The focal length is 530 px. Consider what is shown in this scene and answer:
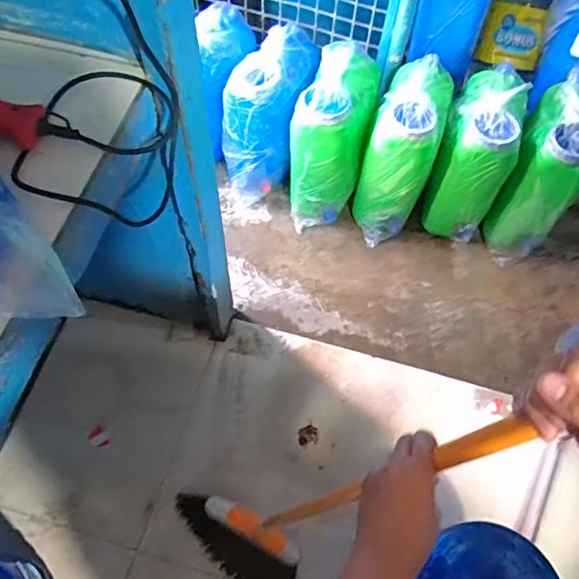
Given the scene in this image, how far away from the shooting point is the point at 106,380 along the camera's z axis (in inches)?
54.33

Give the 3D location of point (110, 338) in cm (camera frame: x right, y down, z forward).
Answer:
(-46.7, 12.9, 138.4)

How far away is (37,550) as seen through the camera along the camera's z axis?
1.209 metres

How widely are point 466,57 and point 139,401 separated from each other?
131.4 cm

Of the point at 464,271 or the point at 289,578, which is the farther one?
the point at 464,271

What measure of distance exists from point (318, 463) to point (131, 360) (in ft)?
1.796

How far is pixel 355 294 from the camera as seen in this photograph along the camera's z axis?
1561 millimetres

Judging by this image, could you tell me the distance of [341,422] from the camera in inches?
52.68

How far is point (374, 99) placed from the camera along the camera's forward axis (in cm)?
147.3

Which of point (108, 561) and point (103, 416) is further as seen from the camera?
point (103, 416)

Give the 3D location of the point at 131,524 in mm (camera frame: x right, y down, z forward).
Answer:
(-367, 548, 1237)

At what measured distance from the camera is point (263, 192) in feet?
5.516

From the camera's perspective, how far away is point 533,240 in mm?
1565

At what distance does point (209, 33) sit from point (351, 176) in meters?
0.552

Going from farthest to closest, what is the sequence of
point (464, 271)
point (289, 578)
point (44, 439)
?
point (464, 271), point (44, 439), point (289, 578)

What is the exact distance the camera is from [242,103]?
140.5 cm

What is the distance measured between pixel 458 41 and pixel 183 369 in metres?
1.169

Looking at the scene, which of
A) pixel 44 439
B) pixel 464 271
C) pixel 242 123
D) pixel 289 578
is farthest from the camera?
pixel 464 271

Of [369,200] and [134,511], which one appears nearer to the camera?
[134,511]

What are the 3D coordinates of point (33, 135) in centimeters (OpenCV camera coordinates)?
(-29.4, -17.6, 60.8)

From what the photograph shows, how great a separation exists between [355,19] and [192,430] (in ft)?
3.921

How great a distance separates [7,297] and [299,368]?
0.977 m

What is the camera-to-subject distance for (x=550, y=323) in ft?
5.222
